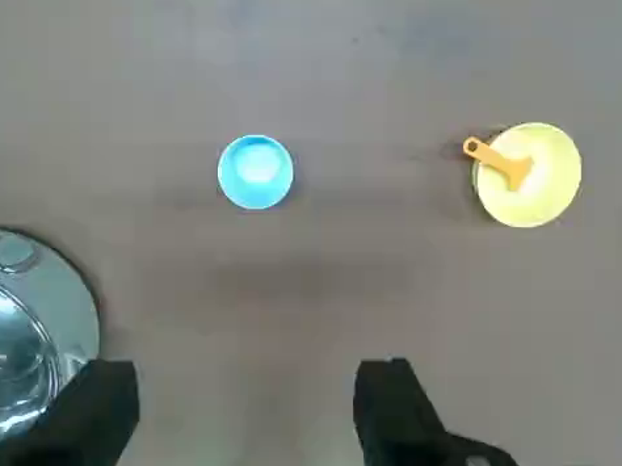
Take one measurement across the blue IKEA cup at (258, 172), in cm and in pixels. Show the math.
Actual span ≈ 8.1 cm
Edges: (217, 172), (294, 172)
Apparent span = 294 - 217 = 77 px
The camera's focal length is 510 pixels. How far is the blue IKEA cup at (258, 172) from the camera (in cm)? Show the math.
Distance from the camera = focal length * actual span / apparent span = 510 * 8.1 / 77 = 53.6 cm
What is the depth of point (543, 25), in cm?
57.3
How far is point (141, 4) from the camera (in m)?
0.555
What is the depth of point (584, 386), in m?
0.678
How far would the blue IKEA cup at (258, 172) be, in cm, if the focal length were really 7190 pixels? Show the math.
Distance from the camera = focal length * actual span / apparent span = 7190 * 8.1 / 77 = 756.4 cm
